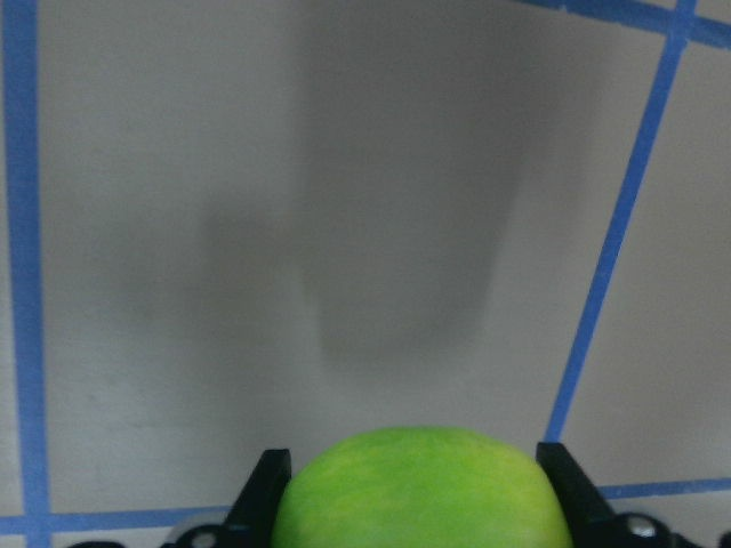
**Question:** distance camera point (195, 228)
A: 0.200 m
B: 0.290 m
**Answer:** A

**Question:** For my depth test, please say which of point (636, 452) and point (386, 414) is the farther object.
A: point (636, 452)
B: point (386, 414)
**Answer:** A

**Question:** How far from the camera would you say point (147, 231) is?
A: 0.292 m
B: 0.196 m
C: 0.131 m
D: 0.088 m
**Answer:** B

